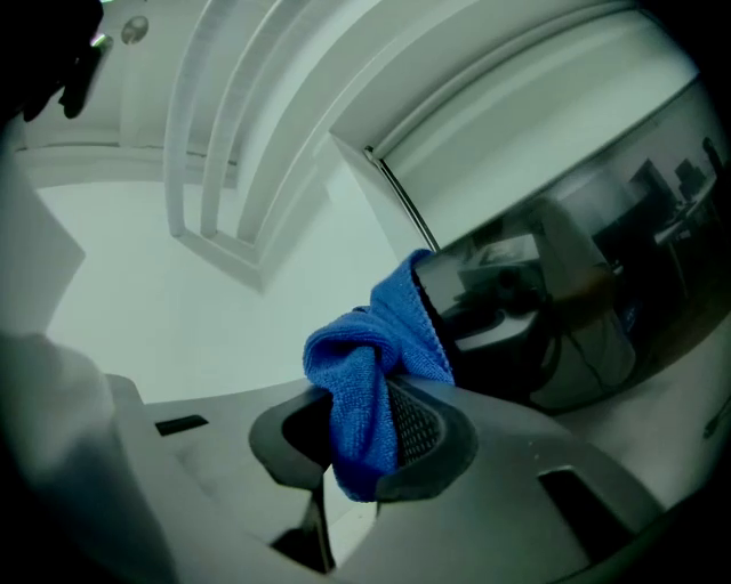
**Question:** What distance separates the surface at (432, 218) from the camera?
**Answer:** 471 millimetres

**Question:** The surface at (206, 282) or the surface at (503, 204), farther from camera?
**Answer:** the surface at (206, 282)

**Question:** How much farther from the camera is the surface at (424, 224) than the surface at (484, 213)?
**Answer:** 115 millimetres

